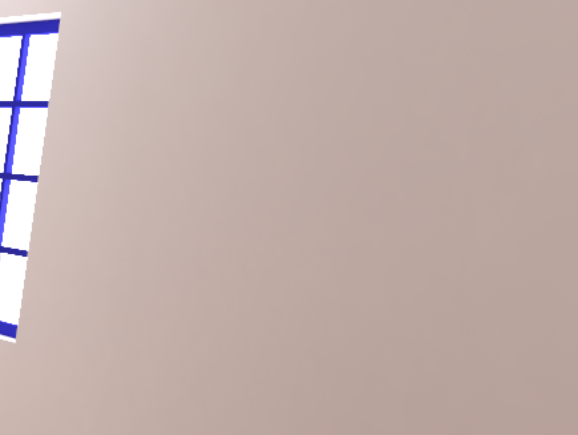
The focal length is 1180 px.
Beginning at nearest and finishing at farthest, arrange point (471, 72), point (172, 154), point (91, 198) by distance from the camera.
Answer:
1. point (471, 72)
2. point (172, 154)
3. point (91, 198)

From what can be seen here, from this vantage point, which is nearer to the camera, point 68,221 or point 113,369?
point 113,369

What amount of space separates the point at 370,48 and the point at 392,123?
27cm

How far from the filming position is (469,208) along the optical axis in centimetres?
342

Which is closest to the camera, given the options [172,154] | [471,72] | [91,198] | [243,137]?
[471,72]

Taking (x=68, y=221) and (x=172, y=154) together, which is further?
(x=68, y=221)

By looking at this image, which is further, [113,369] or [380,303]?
[113,369]

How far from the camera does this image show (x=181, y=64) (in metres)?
4.43

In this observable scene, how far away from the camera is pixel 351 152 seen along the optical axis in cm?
377

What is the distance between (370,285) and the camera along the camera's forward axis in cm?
364

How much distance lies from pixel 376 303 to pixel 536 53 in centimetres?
88

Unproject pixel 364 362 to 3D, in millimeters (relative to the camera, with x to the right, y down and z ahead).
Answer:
(232, 446, 3621)

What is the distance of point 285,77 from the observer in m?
4.02

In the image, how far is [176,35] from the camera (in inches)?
176

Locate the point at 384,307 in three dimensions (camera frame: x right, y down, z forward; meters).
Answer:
(0.29, 0.28, 3.59)

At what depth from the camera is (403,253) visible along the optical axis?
3568 millimetres

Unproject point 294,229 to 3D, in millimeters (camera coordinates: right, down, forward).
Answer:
(17, 40, 3904)

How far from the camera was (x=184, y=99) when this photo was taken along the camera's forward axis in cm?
439

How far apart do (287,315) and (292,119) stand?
661 millimetres

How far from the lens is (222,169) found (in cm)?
419

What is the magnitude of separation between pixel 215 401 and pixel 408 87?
4.21 feet

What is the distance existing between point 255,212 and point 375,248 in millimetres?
562

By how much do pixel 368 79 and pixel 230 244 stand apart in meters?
0.79
